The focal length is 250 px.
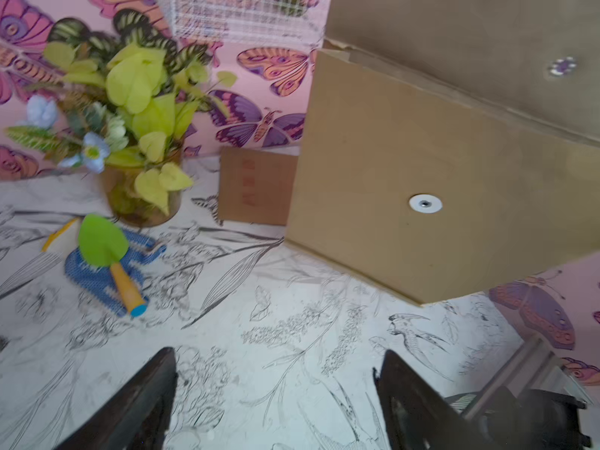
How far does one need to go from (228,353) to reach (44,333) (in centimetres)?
27.4

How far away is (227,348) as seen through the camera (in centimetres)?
42.4

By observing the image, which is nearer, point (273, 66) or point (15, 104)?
point (15, 104)

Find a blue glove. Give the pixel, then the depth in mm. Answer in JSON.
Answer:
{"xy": [94, 272], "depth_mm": 403}

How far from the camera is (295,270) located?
551mm

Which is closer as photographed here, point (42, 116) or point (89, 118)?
point (42, 116)

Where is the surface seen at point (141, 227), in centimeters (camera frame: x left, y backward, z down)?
(31.1, -47.2, 0.4)

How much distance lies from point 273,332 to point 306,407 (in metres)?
0.121

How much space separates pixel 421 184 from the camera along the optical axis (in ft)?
0.652

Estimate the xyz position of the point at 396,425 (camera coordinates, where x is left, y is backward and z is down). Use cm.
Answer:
(-3.1, -8.7, 6.2)

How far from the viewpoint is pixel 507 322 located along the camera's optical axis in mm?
679

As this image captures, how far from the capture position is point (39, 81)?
1.207 ft

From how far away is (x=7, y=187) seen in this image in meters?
0.428

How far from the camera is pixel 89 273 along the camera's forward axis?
0.400m

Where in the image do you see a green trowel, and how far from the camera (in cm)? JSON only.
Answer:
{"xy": [101, 242], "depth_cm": 42.6}

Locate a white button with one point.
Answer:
[426, 204]

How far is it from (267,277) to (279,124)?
426mm

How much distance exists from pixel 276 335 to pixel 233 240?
0.202m

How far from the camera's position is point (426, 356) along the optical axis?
1.806ft

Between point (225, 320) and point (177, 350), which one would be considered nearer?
point (177, 350)
